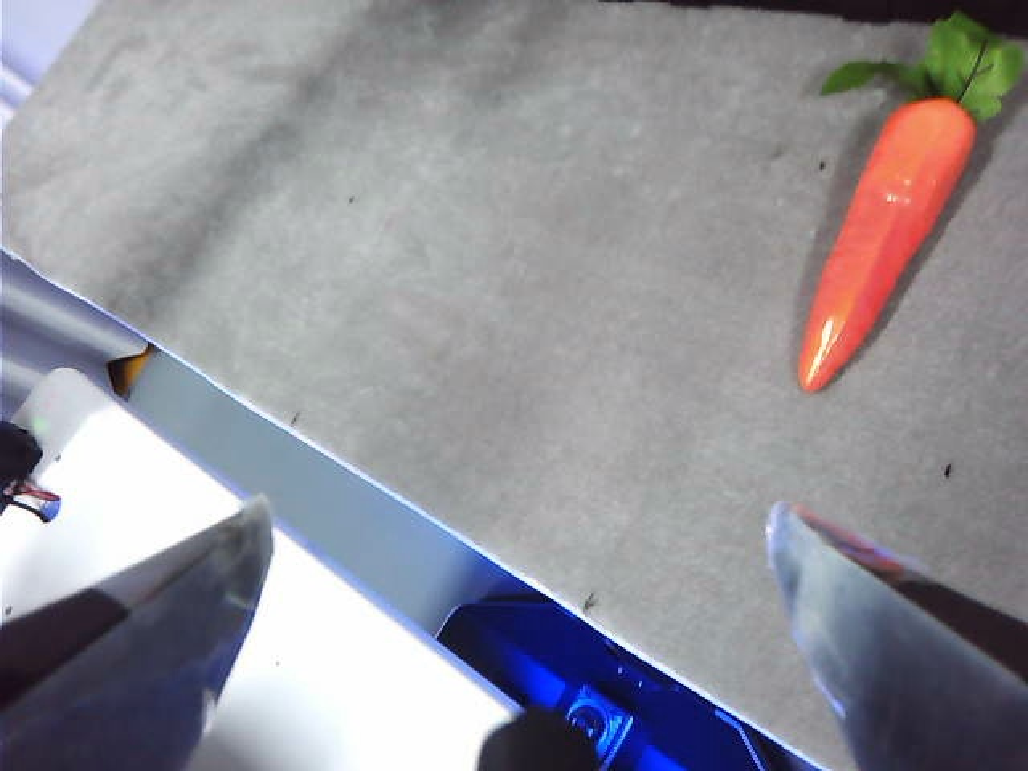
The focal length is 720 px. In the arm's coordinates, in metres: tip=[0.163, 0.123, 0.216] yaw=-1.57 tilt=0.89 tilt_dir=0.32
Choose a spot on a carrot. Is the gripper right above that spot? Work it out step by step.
Carrot: pixel (892, 217)
Spot straight below the gripper: (693, 650)
Error right in the image ≈ 0.106 m
Error up in the image ≈ 0.169 m
Image right, in the arm's axes = (cos(yaw), sin(yaw)) = (cos(-1.57), sin(-1.57)) = (0.001, -1.000)
Image up, in the arm's axes = (-sin(yaw), cos(yaw)) = (1.000, 0.001)
Move = error right × image right + error up × image up = 0.106 × (0.001, -1.000) + 0.169 × (1.000, 0.001) = (0.169, -0.106) m
New position = tip + move = (0.163, 0.123) + (0.169, -0.106) = (0.332, 0.017) m
Length of the move = √(0.169² + (-0.106)²) = 0.199 m
Lined up (within 0.02 m)? 0.199 ≥ 0.02, so no
